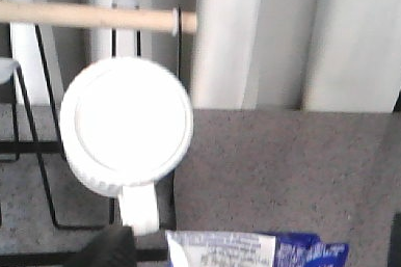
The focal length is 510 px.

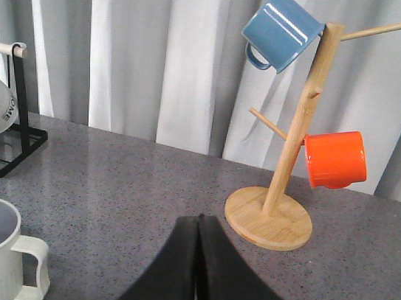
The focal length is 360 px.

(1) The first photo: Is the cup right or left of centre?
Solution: Left
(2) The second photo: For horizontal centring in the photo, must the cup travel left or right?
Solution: Left
